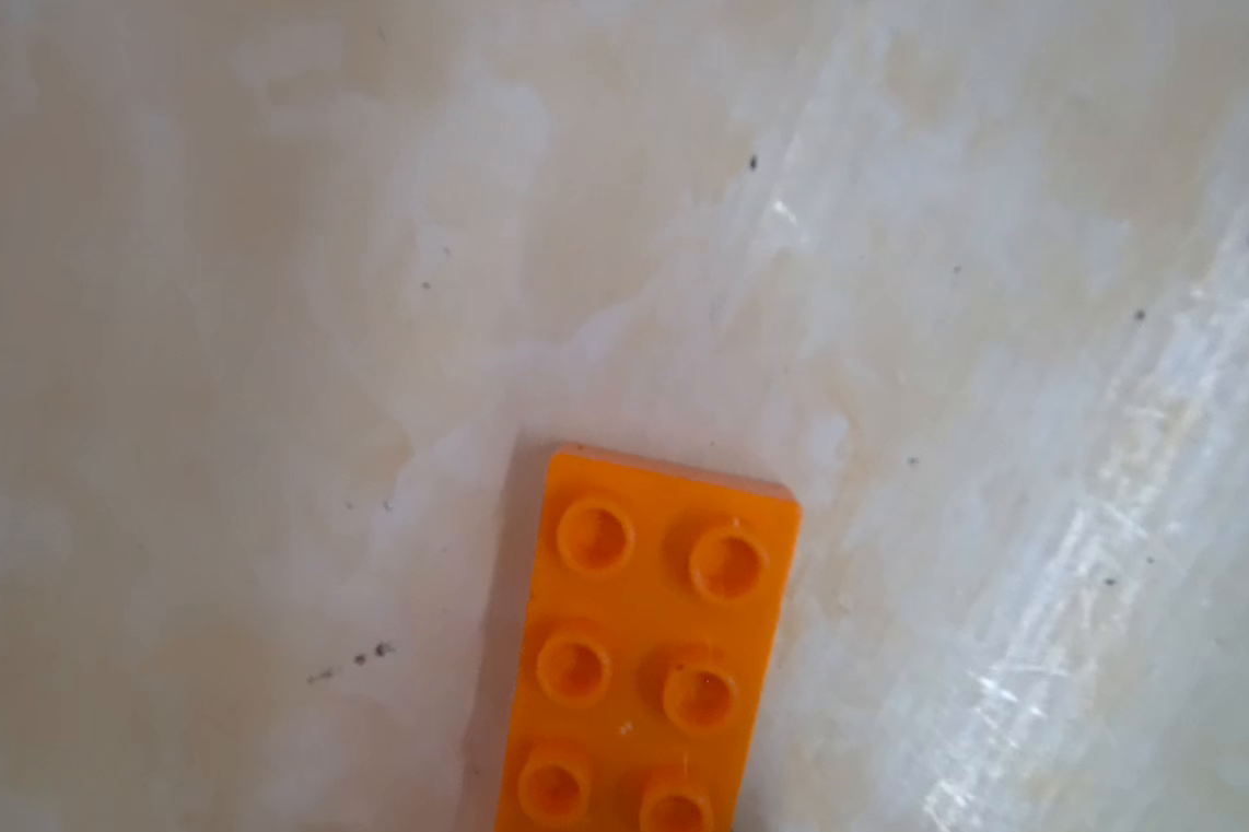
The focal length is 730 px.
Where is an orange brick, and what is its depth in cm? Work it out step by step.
Position in the image: (661, 559)
Edges: (517, 687), (752, 733)
Span in the image = sqrt((752 - 517)^2 + (733 - 687)^2) = 239 px
Real span: about 3.1 cm
Distance = focal length * real span / span in the image = 730 * 3.1 / 239 = 9.5 cm
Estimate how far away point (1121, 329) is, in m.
0.089
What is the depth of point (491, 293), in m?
0.096
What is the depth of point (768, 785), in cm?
10.7
